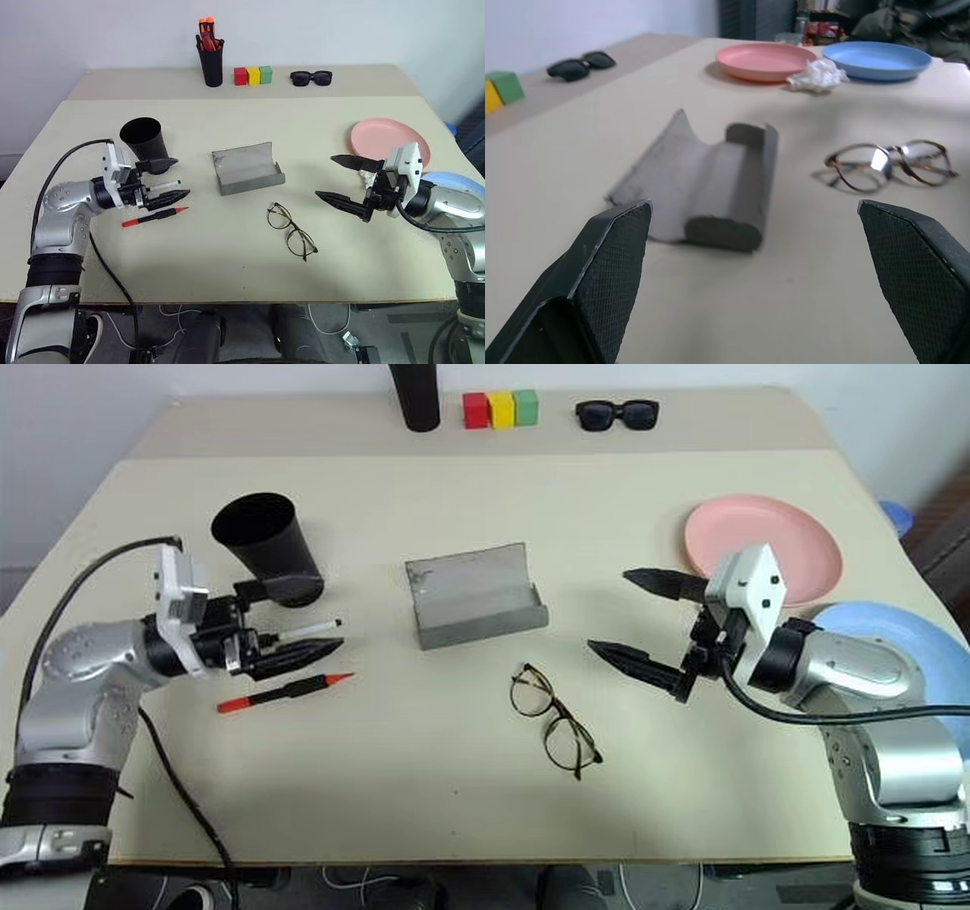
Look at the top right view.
Side to side, the width of the crumpled white tissue at (815, 75) is about 5 centimeters.
Based on the photo, the length of the crumpled white tissue at (815, 75) is estimated at 8 centimeters.
